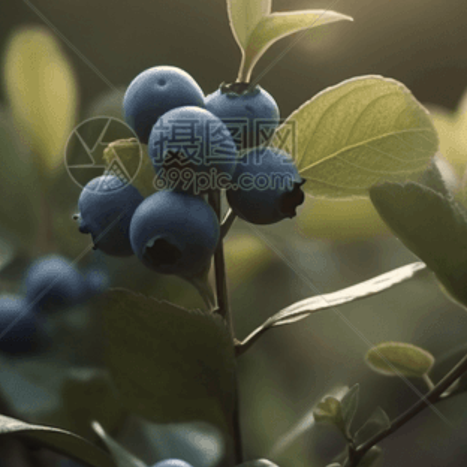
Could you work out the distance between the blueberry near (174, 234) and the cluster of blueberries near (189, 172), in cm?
0.9 centimeters

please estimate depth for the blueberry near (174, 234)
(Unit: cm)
13.5 centimeters

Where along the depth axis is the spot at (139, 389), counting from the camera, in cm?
15.6 centimeters

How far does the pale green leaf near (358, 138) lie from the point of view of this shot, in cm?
15.0 centimeters

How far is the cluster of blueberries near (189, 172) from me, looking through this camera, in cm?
13.9 centimeters

